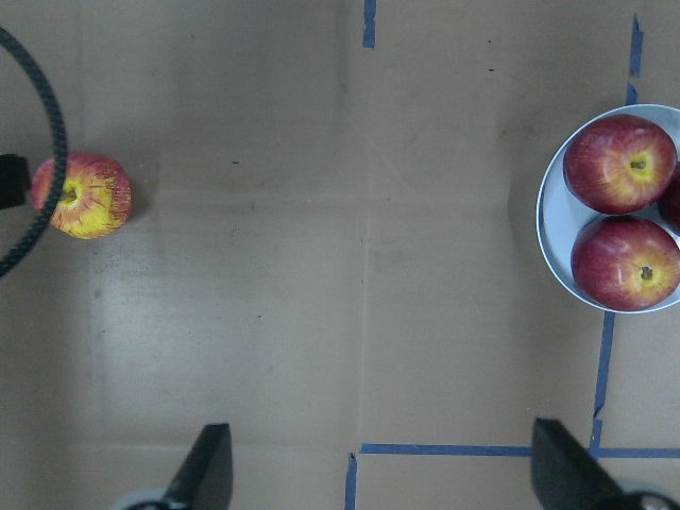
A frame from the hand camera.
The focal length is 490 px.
Is the end effector's horizontal position to the left of the plate at (563, 215)? Write 1 for yes and 0 for no. -> 1
Will the fingertips go beyond the apple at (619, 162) if the gripper is pushed forward 100 millimeters? Write 1 for yes and 0 for no. -> 0
Going from the plate at (563, 215) to the apple at (619, 162), what are the camera-frame left/right, up/down and forward/back distances? -> right by 12 millimeters, up by 34 millimeters and back by 67 millimeters
